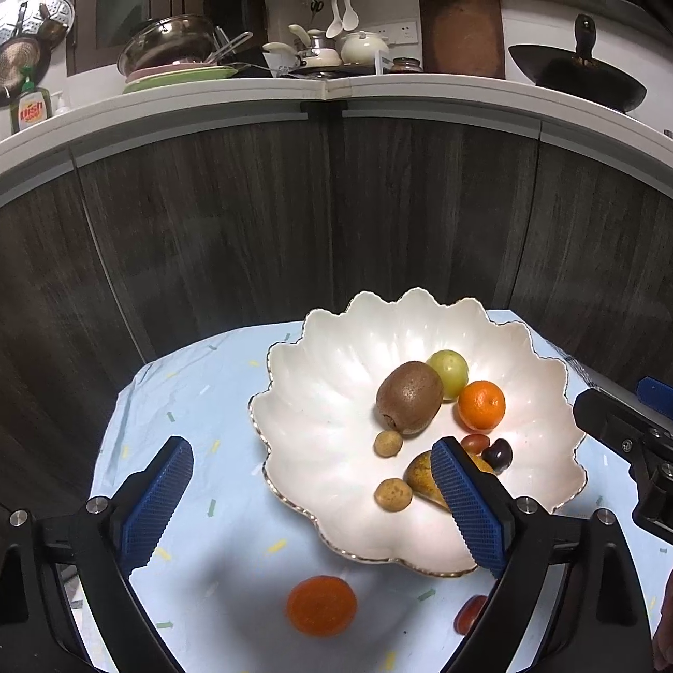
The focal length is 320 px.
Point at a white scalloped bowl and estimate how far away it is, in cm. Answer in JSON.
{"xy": [316, 424], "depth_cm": 28.3}
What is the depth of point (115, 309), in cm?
38.4
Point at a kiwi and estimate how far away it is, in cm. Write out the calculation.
Pixel: (408, 398)
Endpoints: (386, 427), (433, 368)
Apparent span = √((433 - 386)² + (427 - 368)²) = 75 px
Real span ≈ 6.3 cm
Distance from the camera = focal length · real span / apparent span = 320 · 6.3 / 75 = 26.9 cm
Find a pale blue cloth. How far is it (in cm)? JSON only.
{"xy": [227, 561], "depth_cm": 19.8}
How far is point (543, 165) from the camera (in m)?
0.287
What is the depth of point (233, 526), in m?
0.222
